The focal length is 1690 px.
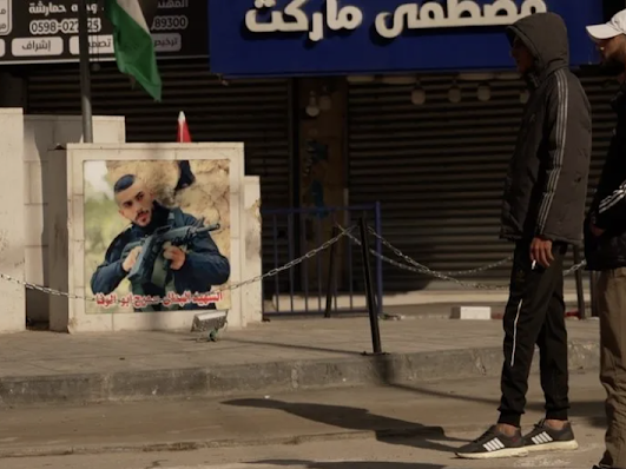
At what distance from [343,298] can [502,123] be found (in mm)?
2722

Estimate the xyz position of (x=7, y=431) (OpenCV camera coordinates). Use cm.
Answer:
(-166, 108, 924)

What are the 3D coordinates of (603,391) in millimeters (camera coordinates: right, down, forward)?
(1785, 969, 10412)

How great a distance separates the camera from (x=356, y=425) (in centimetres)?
887

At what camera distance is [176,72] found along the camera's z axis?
19.5m

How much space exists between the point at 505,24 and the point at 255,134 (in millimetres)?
3551

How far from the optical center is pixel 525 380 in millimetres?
7620

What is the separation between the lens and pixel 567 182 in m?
7.29

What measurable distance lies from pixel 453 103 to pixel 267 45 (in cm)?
256

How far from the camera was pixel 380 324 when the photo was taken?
46.7 ft

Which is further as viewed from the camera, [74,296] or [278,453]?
[74,296]

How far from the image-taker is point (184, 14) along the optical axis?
60.3ft

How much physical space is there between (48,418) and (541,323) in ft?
11.3

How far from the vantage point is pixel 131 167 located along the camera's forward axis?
13.3m

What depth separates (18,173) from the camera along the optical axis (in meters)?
13.7

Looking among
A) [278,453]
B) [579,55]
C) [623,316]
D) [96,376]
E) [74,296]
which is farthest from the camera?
[579,55]

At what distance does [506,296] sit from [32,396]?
904 centimetres

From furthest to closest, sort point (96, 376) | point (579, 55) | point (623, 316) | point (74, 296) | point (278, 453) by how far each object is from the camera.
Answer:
point (579, 55) → point (74, 296) → point (96, 376) → point (278, 453) → point (623, 316)

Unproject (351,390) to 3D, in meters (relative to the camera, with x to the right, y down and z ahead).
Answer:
(0.25, 1.00, 10.82)

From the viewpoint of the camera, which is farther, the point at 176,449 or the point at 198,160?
the point at 198,160

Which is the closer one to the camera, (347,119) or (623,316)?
(623,316)

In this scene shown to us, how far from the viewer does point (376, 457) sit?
778cm

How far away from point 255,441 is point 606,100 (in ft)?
37.2
